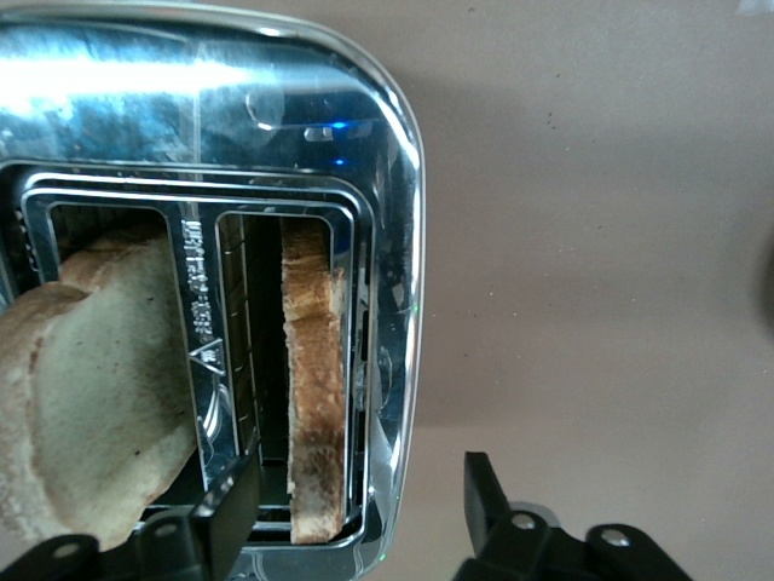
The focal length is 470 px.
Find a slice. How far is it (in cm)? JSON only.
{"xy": [310, 289], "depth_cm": 14.9}
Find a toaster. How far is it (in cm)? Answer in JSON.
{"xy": [215, 121], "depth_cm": 13.1}
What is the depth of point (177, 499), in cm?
19.8
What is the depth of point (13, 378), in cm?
12.3
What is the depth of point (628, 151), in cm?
32.1
